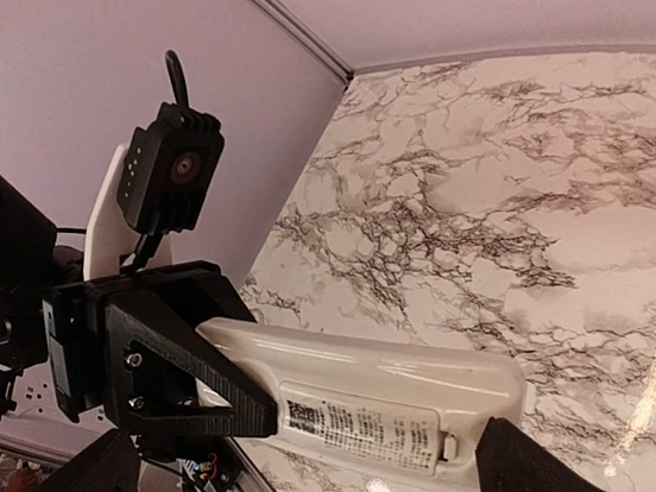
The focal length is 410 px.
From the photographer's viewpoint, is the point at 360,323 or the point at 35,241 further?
the point at 360,323

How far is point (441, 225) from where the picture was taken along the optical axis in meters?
0.50

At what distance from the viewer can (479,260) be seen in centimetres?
44.3

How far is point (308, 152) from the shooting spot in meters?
0.86

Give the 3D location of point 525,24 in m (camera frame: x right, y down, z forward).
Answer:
(0.294, -0.321, 0.494)

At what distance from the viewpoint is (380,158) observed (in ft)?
2.10

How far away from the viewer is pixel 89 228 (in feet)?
0.54

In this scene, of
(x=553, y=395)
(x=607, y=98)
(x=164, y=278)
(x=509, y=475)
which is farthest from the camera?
(x=607, y=98)

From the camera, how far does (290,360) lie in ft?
0.44

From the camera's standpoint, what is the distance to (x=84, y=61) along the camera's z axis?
56.7cm

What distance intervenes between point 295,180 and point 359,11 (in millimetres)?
368

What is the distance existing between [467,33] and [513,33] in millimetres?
83

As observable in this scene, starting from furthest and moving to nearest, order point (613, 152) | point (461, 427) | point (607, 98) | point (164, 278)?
point (607, 98) → point (613, 152) → point (164, 278) → point (461, 427)

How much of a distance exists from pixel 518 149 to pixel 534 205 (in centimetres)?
8.5

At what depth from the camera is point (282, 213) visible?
773 mm

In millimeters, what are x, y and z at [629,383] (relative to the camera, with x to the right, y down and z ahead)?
(264, 117, 277)

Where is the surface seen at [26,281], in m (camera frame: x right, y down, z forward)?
(-0.169, 0.020, 0.187)

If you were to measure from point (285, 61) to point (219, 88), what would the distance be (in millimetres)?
164

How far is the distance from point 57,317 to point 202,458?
1.760ft

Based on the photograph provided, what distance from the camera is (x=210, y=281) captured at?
189 mm

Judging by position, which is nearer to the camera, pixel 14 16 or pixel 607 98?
pixel 607 98

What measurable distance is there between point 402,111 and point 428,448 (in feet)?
2.05

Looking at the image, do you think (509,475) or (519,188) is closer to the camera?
(509,475)
